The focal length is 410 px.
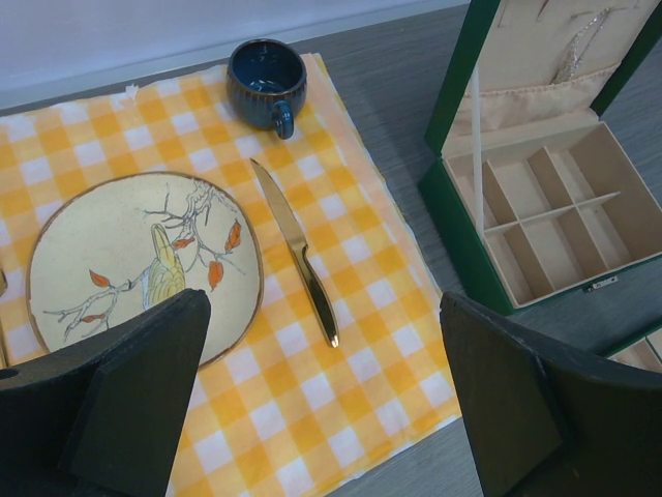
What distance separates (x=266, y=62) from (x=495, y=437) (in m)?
0.435

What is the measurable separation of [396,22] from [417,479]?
55.4 centimetres

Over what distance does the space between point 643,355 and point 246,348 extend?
415 millimetres

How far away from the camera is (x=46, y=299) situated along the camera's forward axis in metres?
0.336

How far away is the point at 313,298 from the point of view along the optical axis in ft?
1.289

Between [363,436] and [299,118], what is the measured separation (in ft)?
1.111

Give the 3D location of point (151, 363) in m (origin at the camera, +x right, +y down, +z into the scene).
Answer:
(-0.046, 0.029, 0.102)

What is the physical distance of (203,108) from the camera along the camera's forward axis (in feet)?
1.465

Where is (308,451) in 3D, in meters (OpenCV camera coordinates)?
(-0.020, 0.172, 0.345)

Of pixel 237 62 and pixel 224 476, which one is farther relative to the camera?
pixel 237 62

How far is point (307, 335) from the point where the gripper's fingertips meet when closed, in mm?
240

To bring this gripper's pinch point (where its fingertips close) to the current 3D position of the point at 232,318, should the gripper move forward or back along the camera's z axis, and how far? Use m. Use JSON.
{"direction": "forward", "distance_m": 0.212}

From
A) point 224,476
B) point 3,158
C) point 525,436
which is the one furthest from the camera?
point 3,158

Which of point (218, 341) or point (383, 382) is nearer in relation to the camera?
point (218, 341)

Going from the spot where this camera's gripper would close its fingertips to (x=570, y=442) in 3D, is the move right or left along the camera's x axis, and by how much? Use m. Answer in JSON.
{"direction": "right", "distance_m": 0.045}

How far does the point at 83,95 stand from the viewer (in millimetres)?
434

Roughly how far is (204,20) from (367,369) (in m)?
0.430

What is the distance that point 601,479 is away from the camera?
67 millimetres

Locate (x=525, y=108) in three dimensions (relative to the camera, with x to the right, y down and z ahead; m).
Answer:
(0.202, -0.148, 0.420)

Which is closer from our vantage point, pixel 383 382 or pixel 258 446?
pixel 258 446

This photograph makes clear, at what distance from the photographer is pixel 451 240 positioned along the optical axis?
432mm

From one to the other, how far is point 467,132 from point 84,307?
1.289ft

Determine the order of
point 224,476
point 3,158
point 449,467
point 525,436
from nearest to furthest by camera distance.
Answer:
point 525,436 → point 224,476 → point 449,467 → point 3,158

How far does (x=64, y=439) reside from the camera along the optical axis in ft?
0.226

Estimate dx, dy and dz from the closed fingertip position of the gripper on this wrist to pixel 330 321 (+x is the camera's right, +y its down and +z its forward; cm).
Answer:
(0.2, 4.9, 23.9)

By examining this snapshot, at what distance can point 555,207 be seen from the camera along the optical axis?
18.81 inches

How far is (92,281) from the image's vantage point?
14.02 inches
